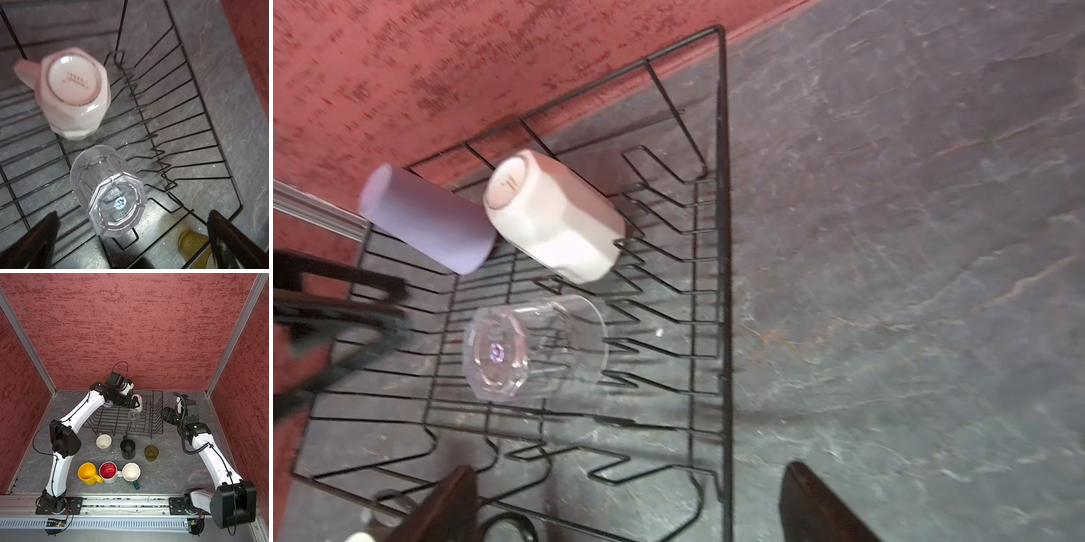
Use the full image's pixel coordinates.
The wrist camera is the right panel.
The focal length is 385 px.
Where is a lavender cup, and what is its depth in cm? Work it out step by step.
Location: (427, 219)
Endpoints: (411, 246), (443, 189)
Size in the image = sqrt((443 - 411)^2 + (246 - 189)^2) = 65 px
Physical size ≈ 7.0 cm
Distance from the camera = focal length * physical size / size in the image = 385 * 7.0 / 65 = 41.5 cm
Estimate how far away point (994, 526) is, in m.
0.21
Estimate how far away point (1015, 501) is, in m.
0.20
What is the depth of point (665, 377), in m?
0.33
